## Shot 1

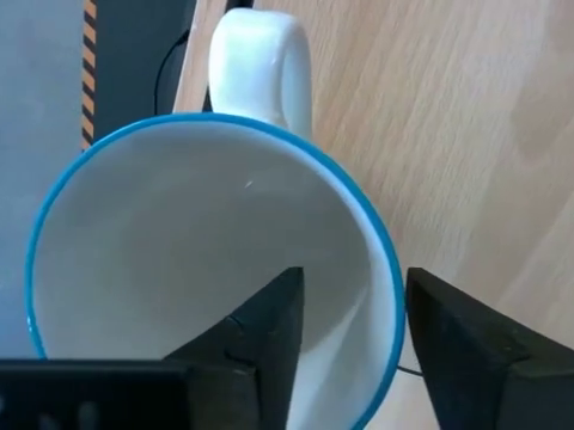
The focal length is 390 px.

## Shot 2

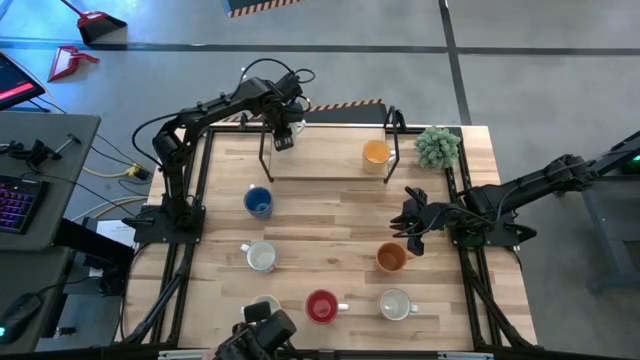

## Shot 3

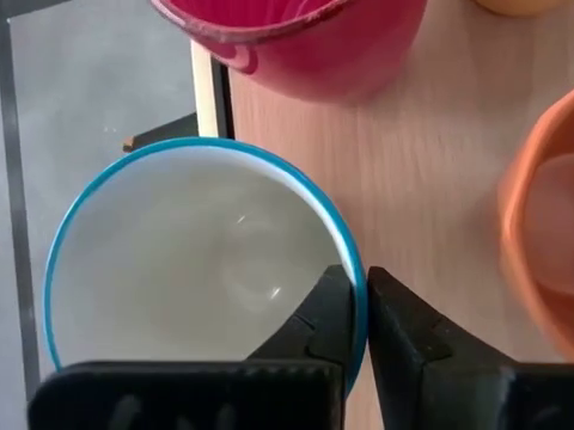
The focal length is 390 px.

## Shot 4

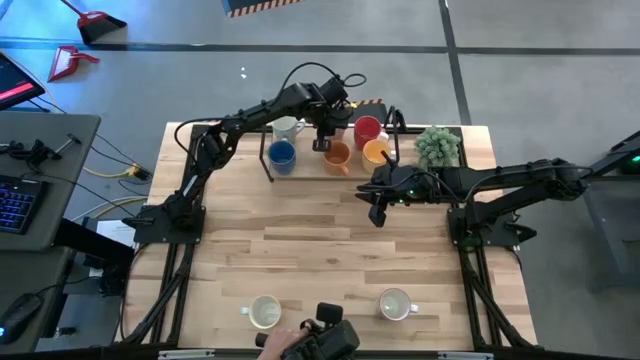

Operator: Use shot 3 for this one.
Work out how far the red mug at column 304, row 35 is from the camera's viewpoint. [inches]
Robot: 4.0 inches
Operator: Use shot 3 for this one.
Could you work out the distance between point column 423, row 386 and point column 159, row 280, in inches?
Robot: 4.0 inches
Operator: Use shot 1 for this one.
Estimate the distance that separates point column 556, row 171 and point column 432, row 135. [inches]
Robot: 2.2 inches
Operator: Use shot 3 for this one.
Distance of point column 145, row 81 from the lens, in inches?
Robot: 51.0 inches
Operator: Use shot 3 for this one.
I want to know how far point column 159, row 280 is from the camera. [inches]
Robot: 5.4 inches
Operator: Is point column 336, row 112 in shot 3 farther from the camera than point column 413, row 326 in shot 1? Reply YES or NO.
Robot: YES
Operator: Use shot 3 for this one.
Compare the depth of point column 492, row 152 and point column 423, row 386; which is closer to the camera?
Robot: point column 423, row 386
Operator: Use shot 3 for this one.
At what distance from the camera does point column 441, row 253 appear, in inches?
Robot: 6.9 inches
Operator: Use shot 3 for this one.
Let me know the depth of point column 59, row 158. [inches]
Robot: 55.6 inches
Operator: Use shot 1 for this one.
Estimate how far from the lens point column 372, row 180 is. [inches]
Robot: 6.9 inches
